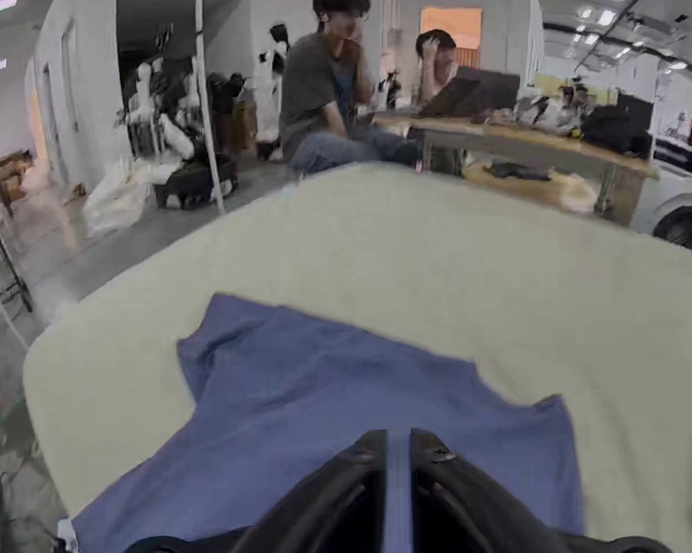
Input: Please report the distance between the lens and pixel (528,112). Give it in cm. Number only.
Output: 96.8
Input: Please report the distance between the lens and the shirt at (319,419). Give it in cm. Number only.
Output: 29.2
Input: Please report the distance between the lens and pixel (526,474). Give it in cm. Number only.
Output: 22.0
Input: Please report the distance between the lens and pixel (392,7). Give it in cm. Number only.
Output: 439.0
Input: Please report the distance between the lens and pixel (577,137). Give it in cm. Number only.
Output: 91.9
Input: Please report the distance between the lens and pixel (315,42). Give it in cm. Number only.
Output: 118.2
